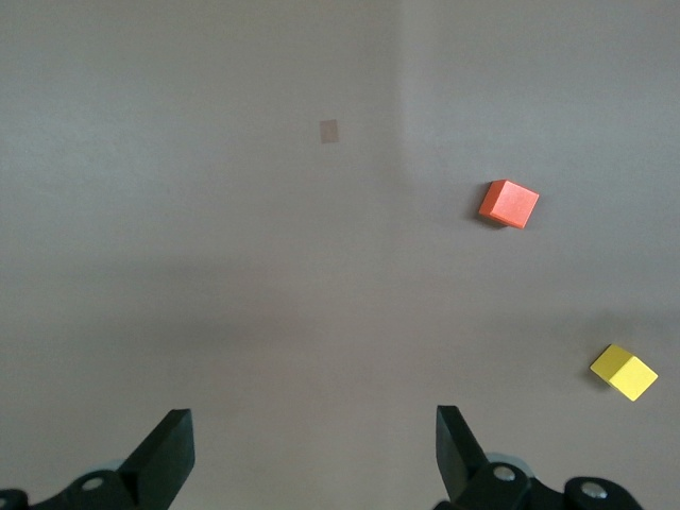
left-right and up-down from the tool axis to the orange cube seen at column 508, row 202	right 8.7in / up 4.1in
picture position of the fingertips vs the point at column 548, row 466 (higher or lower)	higher
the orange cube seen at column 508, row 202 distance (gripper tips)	17.5in
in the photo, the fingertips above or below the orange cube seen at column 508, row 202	below
